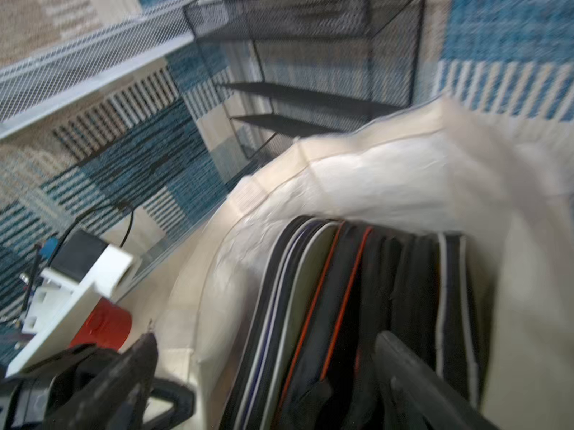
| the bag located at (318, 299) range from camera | 0.243 meters |
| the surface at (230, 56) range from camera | 0.566 meters |
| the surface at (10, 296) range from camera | 0.421 meters |
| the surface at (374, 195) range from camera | 0.290 meters |
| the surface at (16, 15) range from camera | 0.309 meters |
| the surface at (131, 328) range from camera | 0.461 meters |
